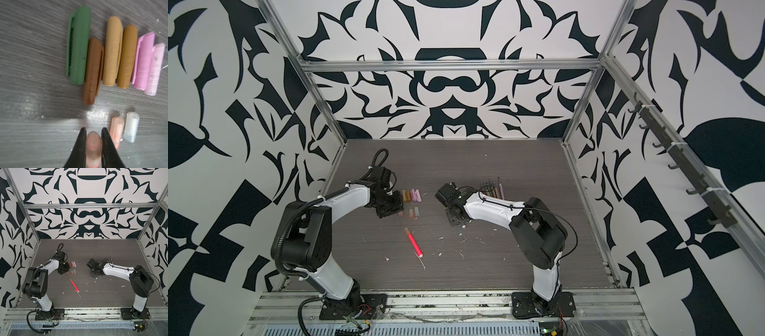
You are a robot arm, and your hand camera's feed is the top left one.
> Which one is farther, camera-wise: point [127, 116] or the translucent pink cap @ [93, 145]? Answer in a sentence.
Between the translucent pink cap @ [93, 145] and point [127, 116], the one that lies farther from the camera is point [127, 116].
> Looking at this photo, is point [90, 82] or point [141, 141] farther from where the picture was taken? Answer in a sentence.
Comparing point [141, 141] and point [90, 82], the more distant object is point [141, 141].
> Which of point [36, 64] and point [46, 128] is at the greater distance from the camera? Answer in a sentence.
In terms of distance to the camera, between point [36, 64] and point [46, 128] the larger belongs to point [46, 128].
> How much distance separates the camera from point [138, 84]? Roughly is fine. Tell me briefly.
Point [138, 84] is at a depth of 10 centimetres.
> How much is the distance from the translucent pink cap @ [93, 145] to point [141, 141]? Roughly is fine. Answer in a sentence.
Taking depth into account, the translucent pink cap @ [93, 145] and point [141, 141] are 14 centimetres apart.
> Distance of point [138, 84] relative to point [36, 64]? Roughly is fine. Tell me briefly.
Point [36, 64] and point [138, 84] are 11 centimetres apart.
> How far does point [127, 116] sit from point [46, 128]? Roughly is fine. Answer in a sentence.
Point [127, 116] lies at a distance from point [46, 128] of about 10 centimetres.
